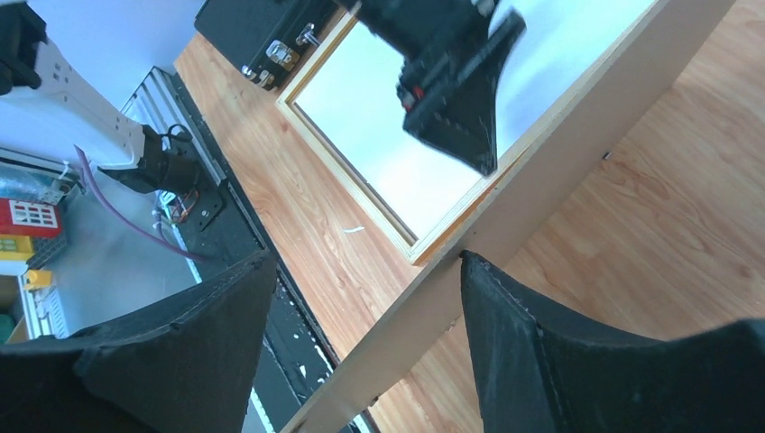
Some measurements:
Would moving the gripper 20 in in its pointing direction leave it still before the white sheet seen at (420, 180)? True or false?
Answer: false
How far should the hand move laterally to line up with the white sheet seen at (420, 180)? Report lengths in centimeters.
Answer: I'd say 5.5 cm right.
